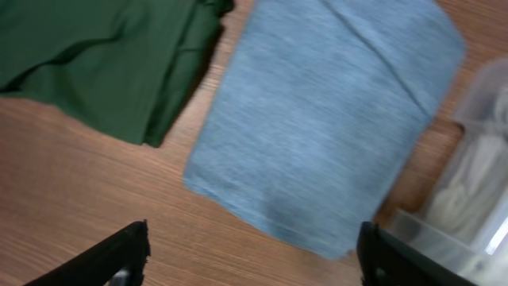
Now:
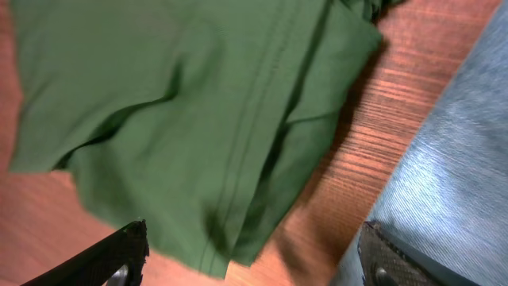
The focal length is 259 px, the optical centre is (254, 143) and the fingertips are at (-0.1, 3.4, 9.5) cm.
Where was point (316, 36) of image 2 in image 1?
[191, 15]
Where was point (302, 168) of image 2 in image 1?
[185, 76]
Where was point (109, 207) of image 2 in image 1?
[66, 102]
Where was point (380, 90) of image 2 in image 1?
[222, 48]
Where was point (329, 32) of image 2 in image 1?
[197, 15]
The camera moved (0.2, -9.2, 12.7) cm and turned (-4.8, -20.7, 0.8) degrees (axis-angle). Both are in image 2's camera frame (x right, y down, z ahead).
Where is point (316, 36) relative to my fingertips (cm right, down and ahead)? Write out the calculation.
Same point in image 1: (191, 15)
Lens distortion: small
Without the rotation = (191, 15) rotated by (4.8, 20.7, -0.8) degrees = (283, -10)
Shift in y = -10 - 36 = -46 px
Pixels from centre = -10 - 143 = -153 px
Depth = (focal length · move down - pixels from centre · move ahead) / shift = (259 · (-9.2) - (-153) · 12.7) / (-46) = (-2382.8 - (-1943.1)) / (-46) = -439.7 / (-46) = 9.6 cm
Right of the camera = (x - centre x) · depth / focal length = (316 - 254) · 9.6 / 259 = 2.3 cm
Down from the camera = (y - centre y) · depth / focal length = (36 - 143) · 9.6 / 259 = -4.0 cm
Offset = (right, down, depth) - fingertips = (2.3, -4.0, 9.6) - (-0.1, 3.4, 9.5) = (2.4, -7.4, 0.1) cm
Would closing now pinch that exact spot? no
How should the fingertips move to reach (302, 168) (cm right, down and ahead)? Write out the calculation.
Same point in image 1: (185, 76)
Lens distortion: small
Without the rotation = (185, 76) rotated by (4.8, 20.7, -0.8) degrees = (279, 55)
Shift in y = 55 - 168 = -113 px
Pixels from centre = 55 - 143 = -88 px
Depth = (focal length · move down - pixels from centre · move ahead) / shift = (259 · (-9.2) - (-88) · 12.7) / (-113) = (-2382.8 - (-1117.6)) / (-113) = -1265.2 / (-113) = 11.2 cm
Right of the camera = (x - centre x) · depth / focal length = (302 - 254) · 11.2 / 259 = 2.1 cm
Down from the camera = (y - centre y) · depth / focal length = (168 - 143) · 11.2 / 259 = 1.1 cm
Offset = (right, down, depth) - fingertips = (2.1, 1.1, 11.2) - (-0.1, 3.4, 9.5) = (2.2, -2.3, 1.7) cm
Would closing now pinch that exact spot? no
